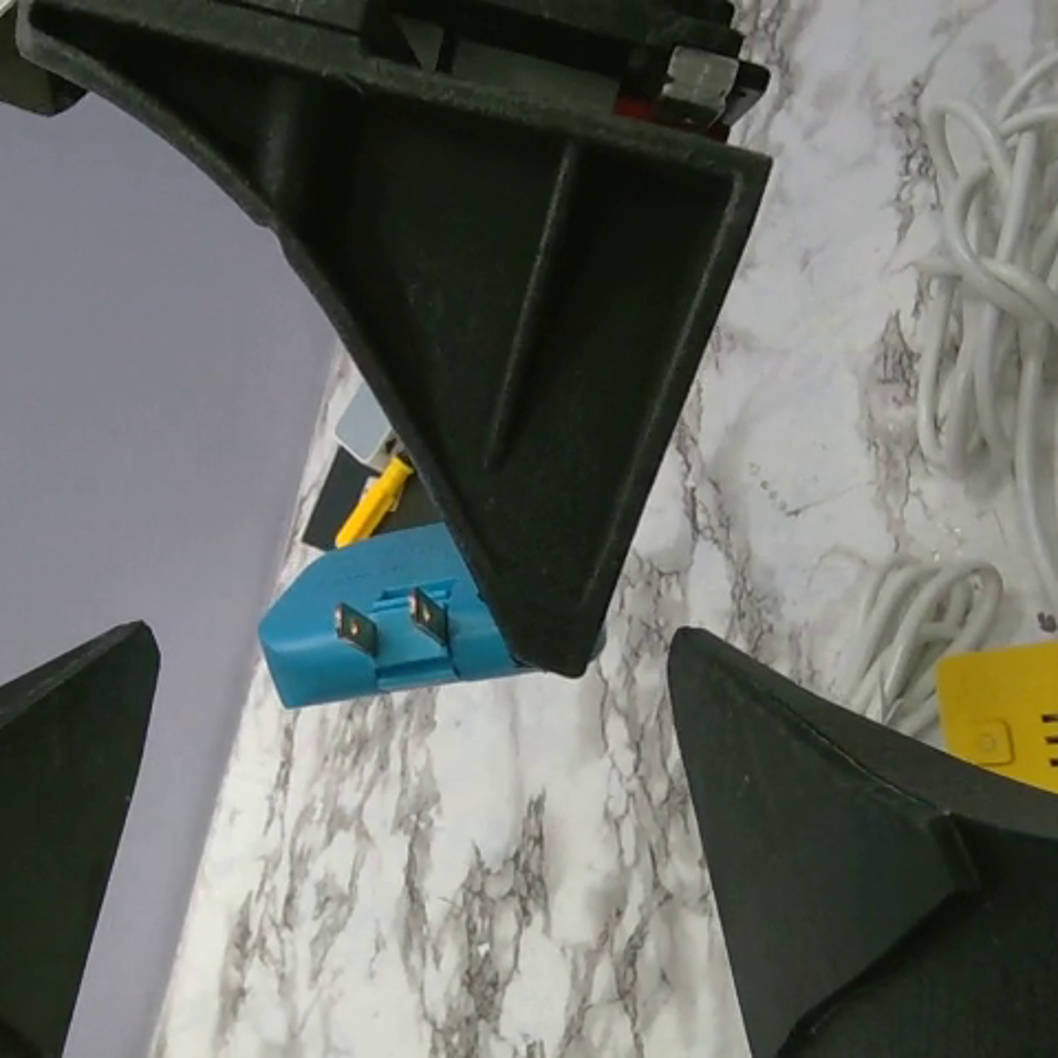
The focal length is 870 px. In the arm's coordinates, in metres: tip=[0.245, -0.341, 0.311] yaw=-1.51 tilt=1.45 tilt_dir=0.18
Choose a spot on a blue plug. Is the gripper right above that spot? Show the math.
Blue plug: pixel (382, 616)
Spot straight below the gripper: (411, 649)
Offset right in the picture ~ -0.005 m
Offset up in the picture ~ 0.006 m
Picture right, in the arm's axes = (cos(yaw), sin(yaw)) = (cos(-1.51), sin(-1.51)) = (0.061, -0.998)
Picture up, in the arm's axes = (-sin(yaw), cos(yaw)) = (0.998, 0.061)
Move = offset right * picture right + offset up * picture up = -0.005 * (0.061, -0.998) + 0.006 * (0.998, 0.061) = (0.006, 0.005) m
New position = tip + move = (0.245, -0.341) + (0.006, 0.005) = (0.251, -0.336) m
Distance to move = sqrt(0.006**2 + 0.005**2) = 0.008 m
Lined up (within 0.02 m)? 0.008 < 0.02, so yes
